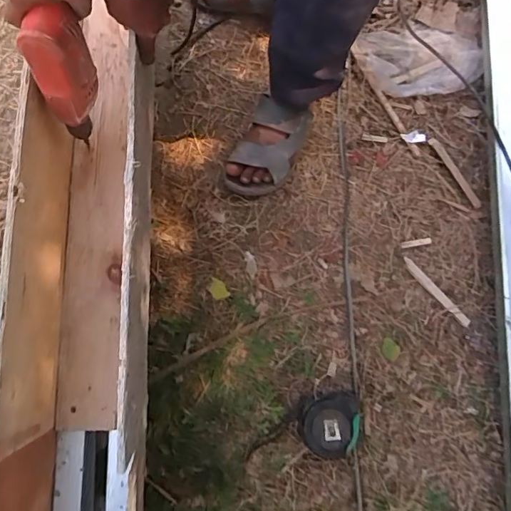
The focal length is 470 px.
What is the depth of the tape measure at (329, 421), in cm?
70.7
